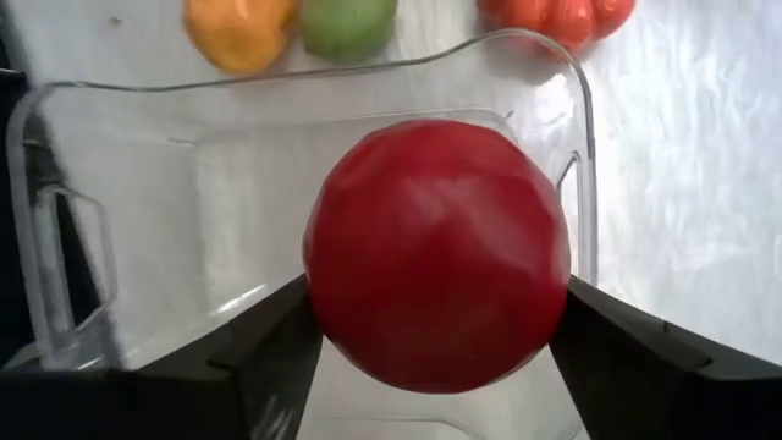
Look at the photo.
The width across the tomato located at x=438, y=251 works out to 0.058 m.
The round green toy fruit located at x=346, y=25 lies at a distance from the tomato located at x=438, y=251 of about 0.182 m.
